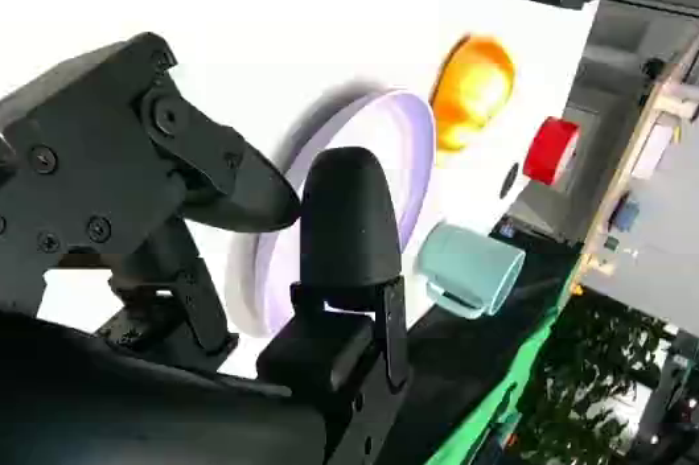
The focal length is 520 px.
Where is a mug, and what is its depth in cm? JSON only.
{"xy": [473, 268], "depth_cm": 54.7}
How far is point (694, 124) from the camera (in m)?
1.889
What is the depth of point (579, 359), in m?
3.747
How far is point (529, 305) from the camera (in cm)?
110.9
